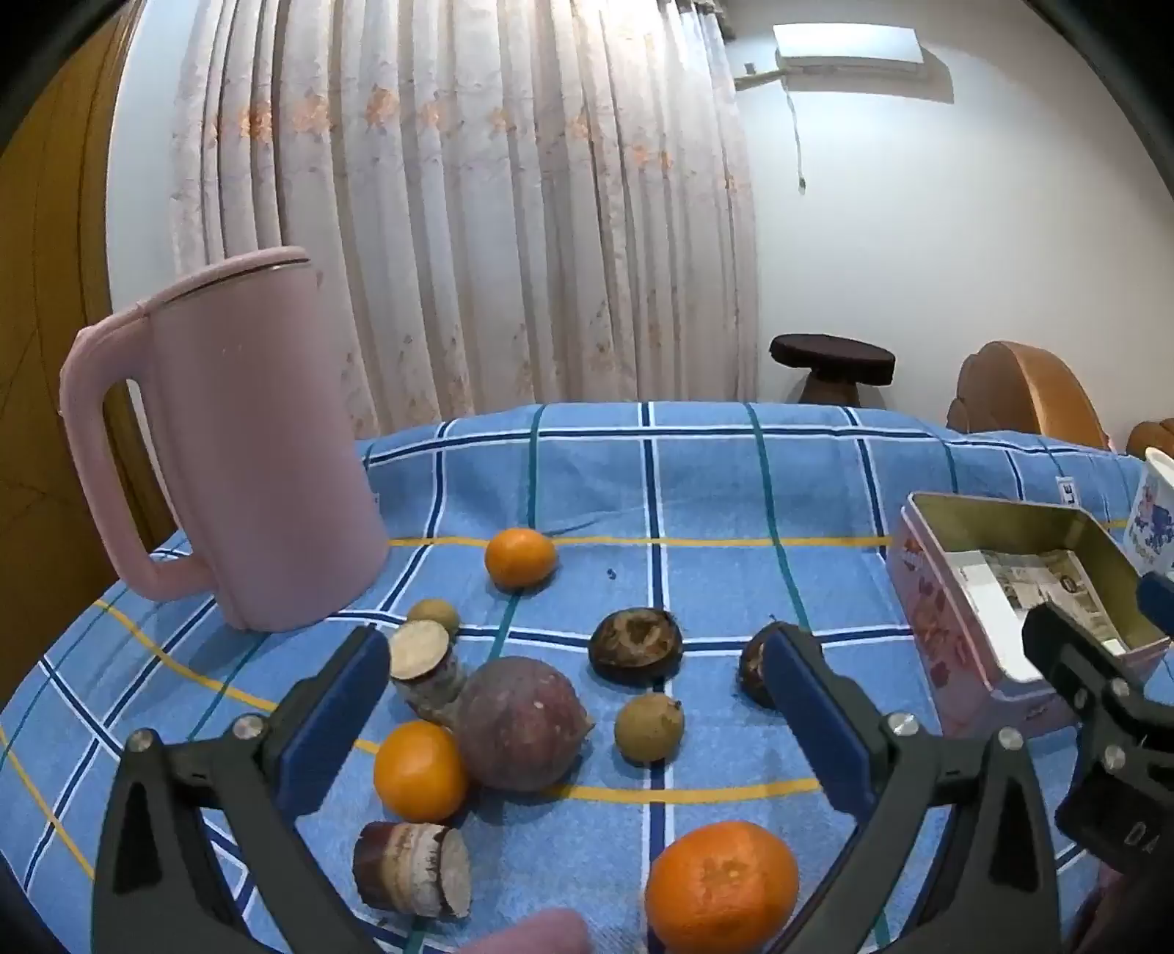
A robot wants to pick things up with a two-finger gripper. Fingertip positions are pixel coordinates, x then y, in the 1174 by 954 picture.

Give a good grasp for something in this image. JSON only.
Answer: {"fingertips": [[558, 658], [712, 647]]}

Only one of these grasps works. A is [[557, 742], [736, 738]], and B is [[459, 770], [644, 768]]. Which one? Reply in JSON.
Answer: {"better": "A", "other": "finger_hits_object"}

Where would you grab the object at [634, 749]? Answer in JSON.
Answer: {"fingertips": [[588, 732], [707, 738]]}

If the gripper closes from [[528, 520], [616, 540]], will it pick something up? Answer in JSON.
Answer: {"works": false, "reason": "misses"}

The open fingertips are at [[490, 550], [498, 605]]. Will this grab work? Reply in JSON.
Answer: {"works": true}

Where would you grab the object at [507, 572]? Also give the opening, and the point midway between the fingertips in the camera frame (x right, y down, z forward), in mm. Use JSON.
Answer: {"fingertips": [[481, 552], [576, 581]], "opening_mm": 67, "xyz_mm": [-28, 37, 258]}

